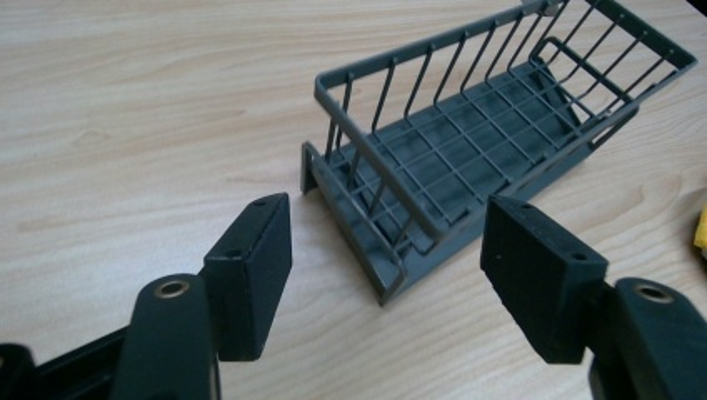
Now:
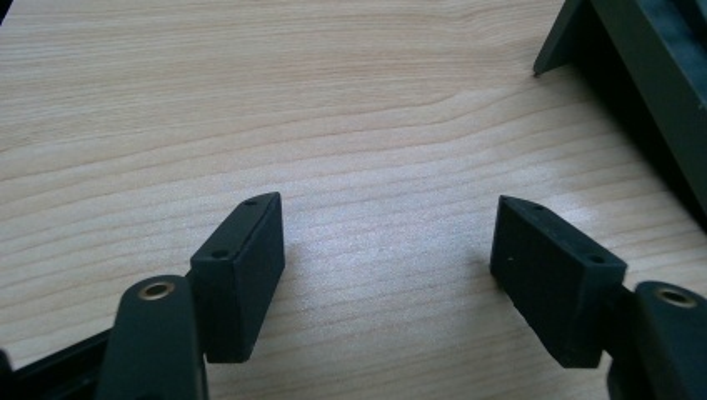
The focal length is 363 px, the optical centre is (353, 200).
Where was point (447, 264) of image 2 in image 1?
out of view
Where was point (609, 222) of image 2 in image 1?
[409, 382]
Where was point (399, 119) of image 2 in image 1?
[283, 323]
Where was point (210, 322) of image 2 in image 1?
on the gripper
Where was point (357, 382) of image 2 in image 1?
out of view
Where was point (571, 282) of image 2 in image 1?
on the gripper
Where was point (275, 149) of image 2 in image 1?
hidden
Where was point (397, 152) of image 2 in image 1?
[283, 353]
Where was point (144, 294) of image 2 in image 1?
on the gripper
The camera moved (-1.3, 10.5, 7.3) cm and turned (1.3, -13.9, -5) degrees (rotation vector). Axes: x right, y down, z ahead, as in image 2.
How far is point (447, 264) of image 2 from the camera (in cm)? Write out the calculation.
Match in image 1: out of view, so can't triangulate
Estimated depth: about 11.0 cm
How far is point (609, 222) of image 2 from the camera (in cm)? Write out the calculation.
Match in image 1: (409, 382)
Lens distortion: small
Corrected for the turn = (409, 382) rotated by (-1.3, 13.9, 5) degrees = (487, 413)
Shift in y = 413 - 222 = 191 px
Pixels from centre = 413 - 200 = 213 px
Depth = (focal length * move down - pixels from centre * move ahead) / shift = (363 * 10.5 - 213 * 7.3) / 191 = (3811.5 - 1554.9) / 191 = 2256.6 / 191 = 11.8 cm
